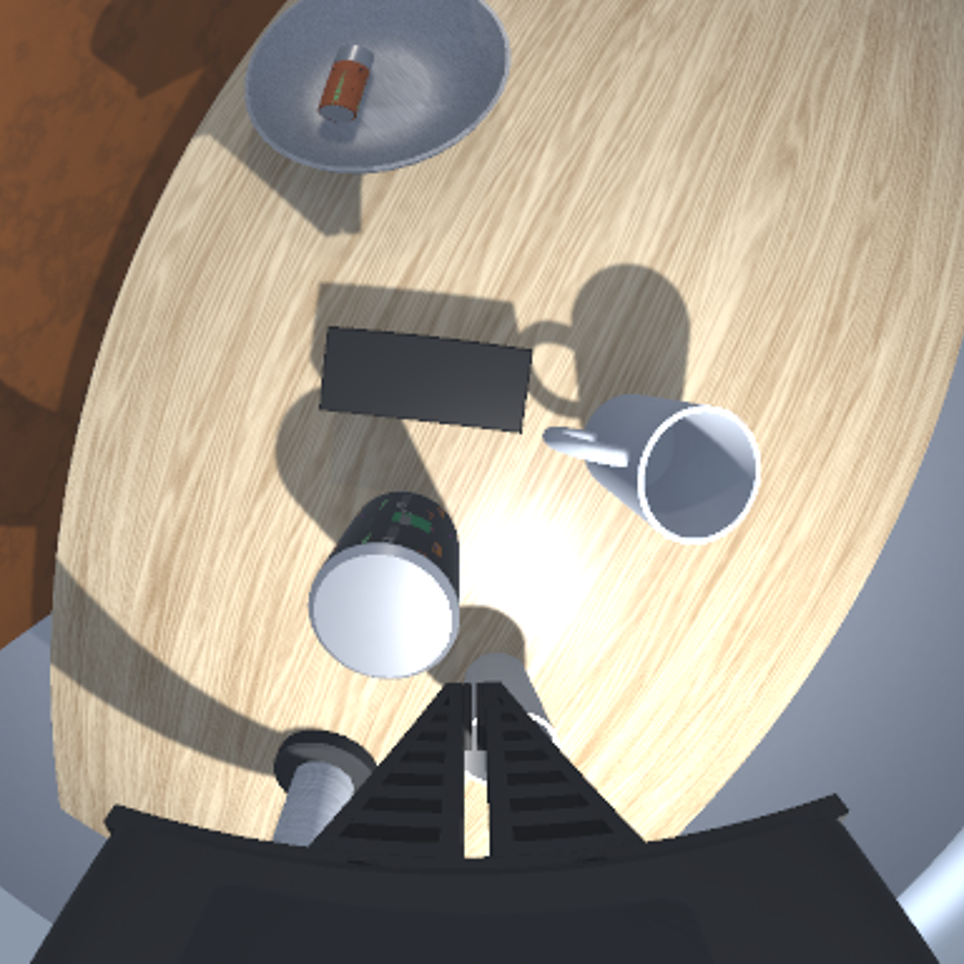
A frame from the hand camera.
Prompt: What tool-frame translation puts the tip on the battery in m? No need to be exact.
Response: Left: 0.08m, up: 0.27m and forward: 0.18m.

Prompt: Which one are the fingertips closer to: the can or the bowl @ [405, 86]?
Response: The can.

Prompt: does the gripper's pointing line pass within 0.04m of the block
Response: Nope.

Prompt: Does the mug @ [681, 468] lie on the left-hand or right-hand side of the gripper?
Response: Right.

Prompt: What's the planar correction from the current tool axis to the spot at [832, 450] in m? No need to be exact.
Response: Right: 0.29m and up: 0.03m.

